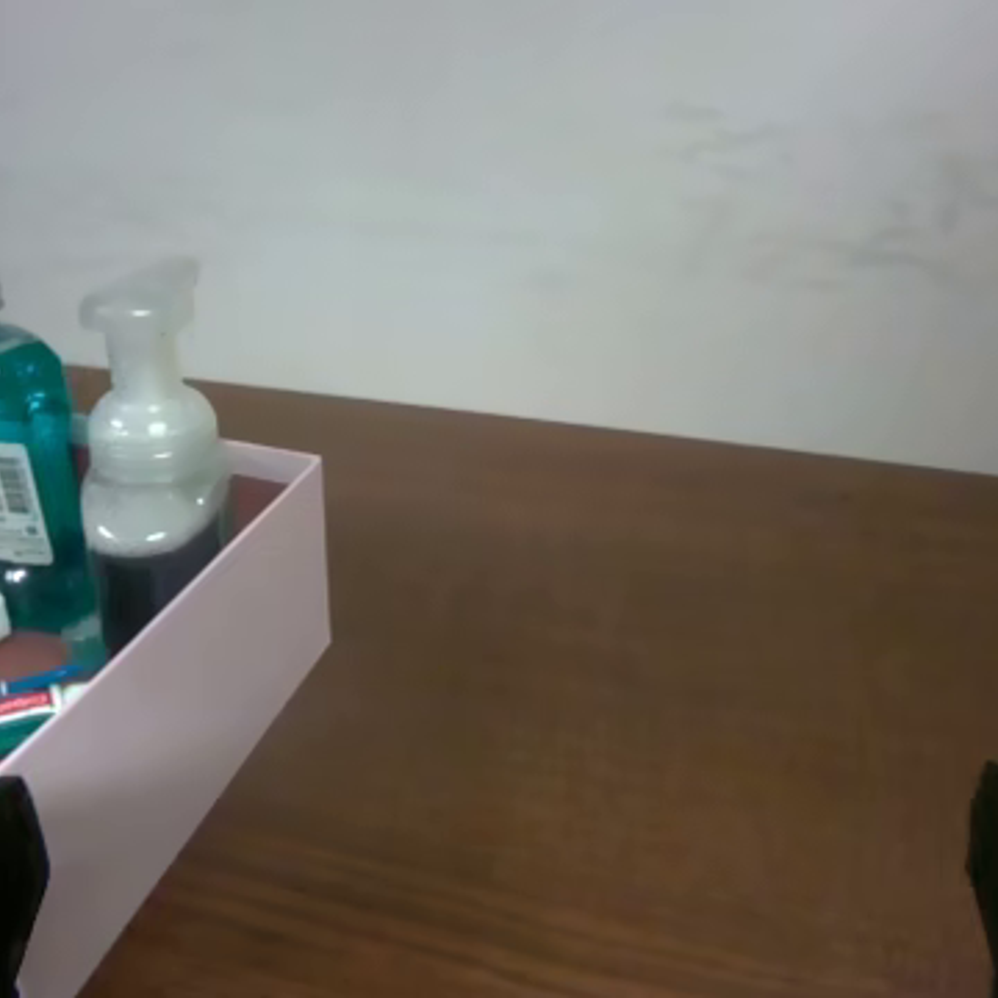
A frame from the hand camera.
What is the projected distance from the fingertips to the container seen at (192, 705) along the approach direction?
159 mm.
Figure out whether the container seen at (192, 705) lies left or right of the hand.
Left.
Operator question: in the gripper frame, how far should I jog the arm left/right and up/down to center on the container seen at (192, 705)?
Left 90 mm / down 107 mm.
